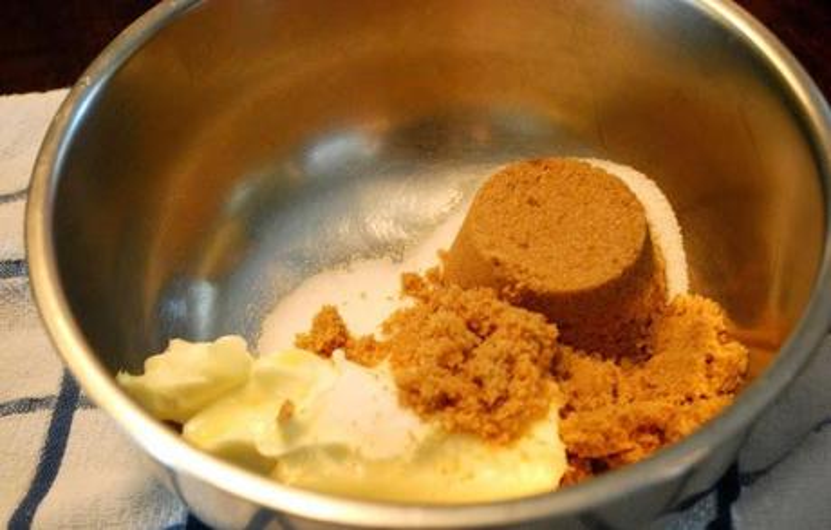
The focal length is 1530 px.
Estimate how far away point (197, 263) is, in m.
0.530
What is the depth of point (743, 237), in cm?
50.0
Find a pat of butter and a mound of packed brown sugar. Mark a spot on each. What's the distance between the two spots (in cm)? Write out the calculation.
Pat of butter: pixel (336, 427), depth ≈ 43.6 cm
Mound of packed brown sugar: pixel (564, 252), depth ≈ 48.6 cm
Gap across the image ≈ 8.6 cm
Depth gap = 48.6 − 43.6 = 5.0 cm
Distance = √(gap across the image² + depth gap²) = √(8.6² + 5.0²) = 9.9 cm
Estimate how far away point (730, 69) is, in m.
0.505
